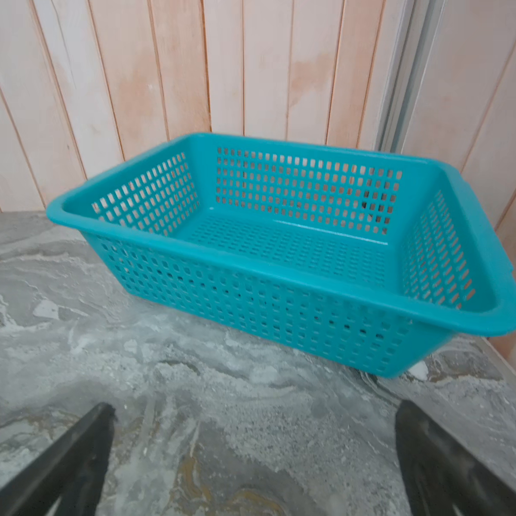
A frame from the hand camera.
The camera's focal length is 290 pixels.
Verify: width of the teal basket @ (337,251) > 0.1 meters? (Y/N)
Y
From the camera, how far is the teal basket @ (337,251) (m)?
The distance between the lens and the teal basket @ (337,251) is 0.370 meters.
